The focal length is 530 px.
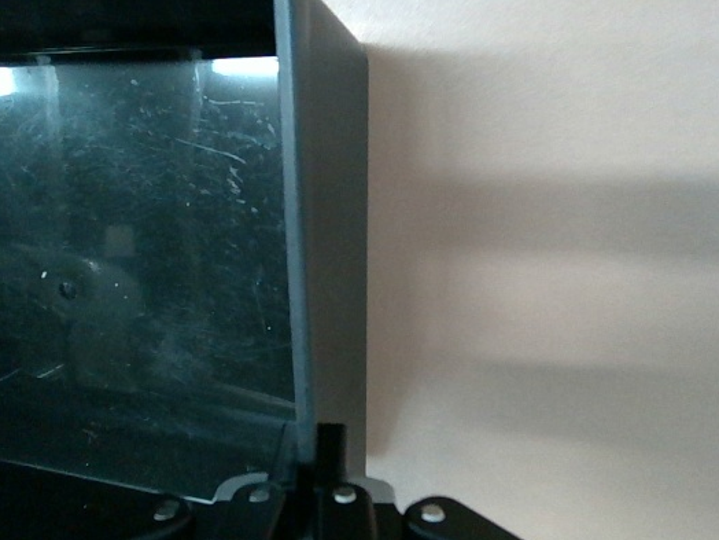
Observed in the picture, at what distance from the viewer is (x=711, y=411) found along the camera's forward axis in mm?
215

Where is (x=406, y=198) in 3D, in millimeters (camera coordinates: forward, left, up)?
(218, -19, 29)

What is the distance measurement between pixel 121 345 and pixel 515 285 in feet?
0.657

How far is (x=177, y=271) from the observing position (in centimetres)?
25.4

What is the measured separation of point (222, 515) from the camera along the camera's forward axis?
0.364 feet

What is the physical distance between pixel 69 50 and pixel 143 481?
0.675 feet

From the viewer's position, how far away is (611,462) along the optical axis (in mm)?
231

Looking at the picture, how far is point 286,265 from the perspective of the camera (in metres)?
0.204

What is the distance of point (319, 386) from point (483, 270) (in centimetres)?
10.6

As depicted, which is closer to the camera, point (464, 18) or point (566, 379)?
point (464, 18)

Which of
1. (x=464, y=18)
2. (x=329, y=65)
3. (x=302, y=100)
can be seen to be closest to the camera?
(x=302, y=100)

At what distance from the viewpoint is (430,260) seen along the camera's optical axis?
0.224 meters

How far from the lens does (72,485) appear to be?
26.3 cm

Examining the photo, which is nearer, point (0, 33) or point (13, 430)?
point (0, 33)

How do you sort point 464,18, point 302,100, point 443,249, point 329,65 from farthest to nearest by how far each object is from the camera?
1. point 443,249
2. point 464,18
3. point 329,65
4. point 302,100

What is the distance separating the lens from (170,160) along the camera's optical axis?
0.779 feet

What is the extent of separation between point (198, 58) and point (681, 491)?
0.275 metres

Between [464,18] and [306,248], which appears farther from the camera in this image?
[464,18]

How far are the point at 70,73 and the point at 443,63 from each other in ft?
0.549

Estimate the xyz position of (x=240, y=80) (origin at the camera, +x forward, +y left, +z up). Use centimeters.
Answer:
(21.9, 4.9, 7.9)

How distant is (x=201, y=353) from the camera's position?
0.868ft

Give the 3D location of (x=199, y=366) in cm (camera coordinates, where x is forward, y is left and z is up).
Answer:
(26.7, 8.1, -4.8)

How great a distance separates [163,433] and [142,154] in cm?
14.2
